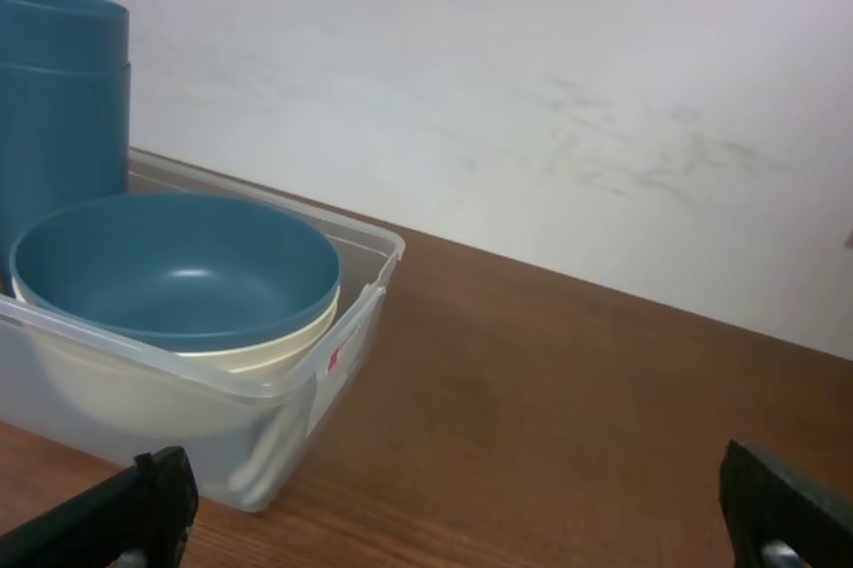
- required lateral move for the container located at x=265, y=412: left
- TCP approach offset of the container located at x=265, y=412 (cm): 11
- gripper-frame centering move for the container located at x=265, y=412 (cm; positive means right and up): (-8, -7)
